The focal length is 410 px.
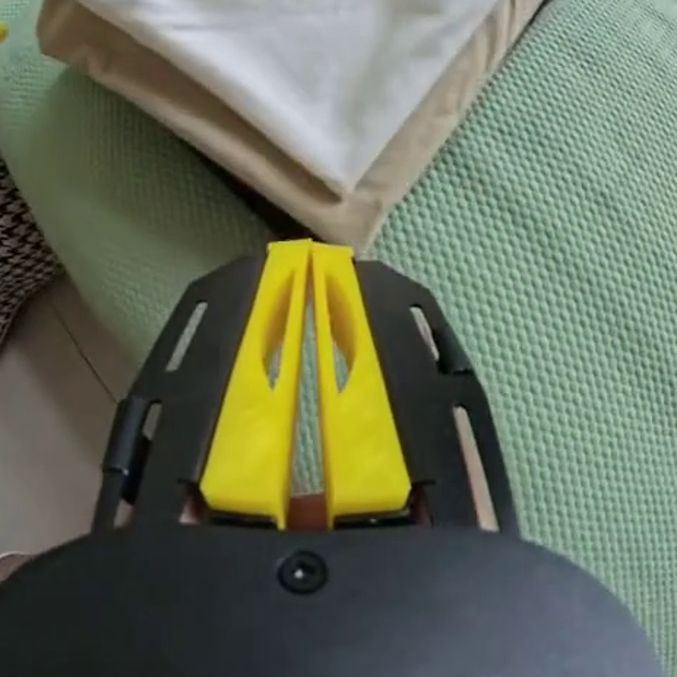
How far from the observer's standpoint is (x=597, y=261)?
21.6cm

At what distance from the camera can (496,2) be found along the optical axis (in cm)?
18.5

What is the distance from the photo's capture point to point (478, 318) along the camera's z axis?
0.719 feet

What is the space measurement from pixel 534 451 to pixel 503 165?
0.166 m

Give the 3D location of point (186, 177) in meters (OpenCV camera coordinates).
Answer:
(-0.100, -0.104, 0.242)

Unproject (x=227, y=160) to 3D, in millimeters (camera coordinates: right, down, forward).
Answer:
(-59, -93, 196)

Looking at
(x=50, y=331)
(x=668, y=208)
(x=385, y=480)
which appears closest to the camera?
(x=385, y=480)

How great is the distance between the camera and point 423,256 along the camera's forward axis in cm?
22.1

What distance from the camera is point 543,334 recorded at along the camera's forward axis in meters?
0.217

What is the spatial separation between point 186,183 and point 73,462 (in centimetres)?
69.3

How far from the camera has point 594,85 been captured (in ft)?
0.706

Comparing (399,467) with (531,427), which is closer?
(399,467)

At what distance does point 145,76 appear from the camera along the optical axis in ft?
0.584

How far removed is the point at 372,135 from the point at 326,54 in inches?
2.01

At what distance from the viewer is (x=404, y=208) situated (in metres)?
0.224

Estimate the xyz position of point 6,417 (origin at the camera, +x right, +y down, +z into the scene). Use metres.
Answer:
(-0.690, 0.197, 0.690)

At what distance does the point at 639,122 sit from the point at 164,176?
0.334m

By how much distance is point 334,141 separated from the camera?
19.4cm

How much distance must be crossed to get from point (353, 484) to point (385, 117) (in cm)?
19.1

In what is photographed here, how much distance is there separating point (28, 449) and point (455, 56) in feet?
3.105

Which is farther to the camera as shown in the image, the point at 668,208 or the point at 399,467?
the point at 668,208

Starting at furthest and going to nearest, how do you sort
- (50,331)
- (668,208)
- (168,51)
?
(50,331) > (668,208) > (168,51)
